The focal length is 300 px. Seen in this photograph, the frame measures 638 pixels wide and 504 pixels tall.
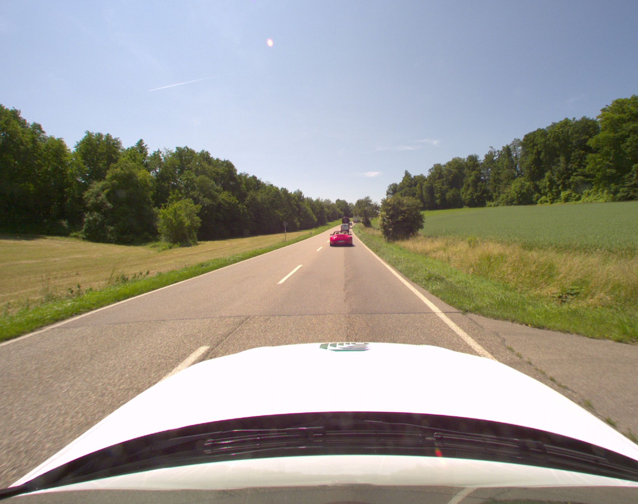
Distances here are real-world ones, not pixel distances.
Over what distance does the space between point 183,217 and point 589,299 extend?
49640mm

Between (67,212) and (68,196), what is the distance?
18.9 feet

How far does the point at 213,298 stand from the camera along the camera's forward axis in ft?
24.5

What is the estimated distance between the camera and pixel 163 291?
29.1 ft

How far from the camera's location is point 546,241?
18794mm

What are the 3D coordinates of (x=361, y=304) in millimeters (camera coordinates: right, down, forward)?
(874, 1016, 6064)

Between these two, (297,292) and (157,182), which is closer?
(297,292)

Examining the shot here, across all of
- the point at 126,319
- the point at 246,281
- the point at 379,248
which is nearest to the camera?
the point at 126,319

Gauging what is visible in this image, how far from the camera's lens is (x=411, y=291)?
23.4 ft

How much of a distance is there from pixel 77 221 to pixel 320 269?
239 feet

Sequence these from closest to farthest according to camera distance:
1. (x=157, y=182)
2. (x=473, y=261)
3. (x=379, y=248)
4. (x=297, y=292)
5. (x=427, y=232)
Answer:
(x=297, y=292) < (x=473, y=261) < (x=379, y=248) < (x=427, y=232) < (x=157, y=182)

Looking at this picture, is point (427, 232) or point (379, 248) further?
point (427, 232)

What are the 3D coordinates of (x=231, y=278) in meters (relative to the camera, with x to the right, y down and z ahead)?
(-2.83, 0.85, 10.37)

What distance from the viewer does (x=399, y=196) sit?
35267 millimetres

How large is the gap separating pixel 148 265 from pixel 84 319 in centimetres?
1743

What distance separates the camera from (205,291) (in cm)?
858

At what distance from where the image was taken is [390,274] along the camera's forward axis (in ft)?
32.2

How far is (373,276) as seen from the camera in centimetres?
937

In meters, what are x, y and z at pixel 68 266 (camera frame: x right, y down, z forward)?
(-17.90, 0.94, 23.36)

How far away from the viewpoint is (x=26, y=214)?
5481 centimetres

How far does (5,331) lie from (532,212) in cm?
8464

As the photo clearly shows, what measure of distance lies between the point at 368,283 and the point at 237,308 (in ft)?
12.1

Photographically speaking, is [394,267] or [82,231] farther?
[82,231]
